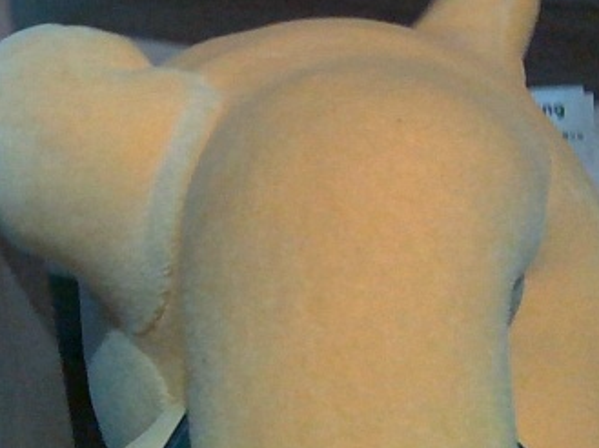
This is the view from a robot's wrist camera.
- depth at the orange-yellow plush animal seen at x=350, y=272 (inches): 2.8
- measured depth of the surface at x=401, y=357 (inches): 2.7
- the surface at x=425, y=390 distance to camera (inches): 2.7
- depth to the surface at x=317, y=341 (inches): 2.7
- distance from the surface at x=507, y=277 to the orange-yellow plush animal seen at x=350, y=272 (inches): 0.7
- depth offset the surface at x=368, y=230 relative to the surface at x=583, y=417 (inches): -2.1
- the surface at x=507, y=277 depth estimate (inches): 3.1
